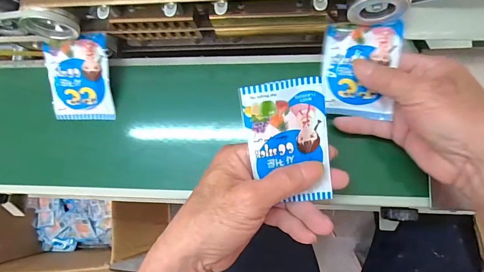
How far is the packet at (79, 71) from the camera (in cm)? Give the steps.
Edge pixels: (82, 34), (82, 119)
Real size ≈ 9.0 cm
Size in pixels = 119 − 34 = 85 px
Focal length ≈ 330 px
Depth = focal length × real size / size in pixels = 330 × 9.0 / 85 = 34.9 cm
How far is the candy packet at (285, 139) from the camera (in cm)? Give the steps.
Edge pixels: (282, 80), (293, 202)
Real size ≈ 9.8 cm
Size in pixels = √((293 − 282)² + (202 − 80)²) = 122 px
Depth = focal length × real size / size in pixels = 330 × 9.8 / 122 = 26.5 cm
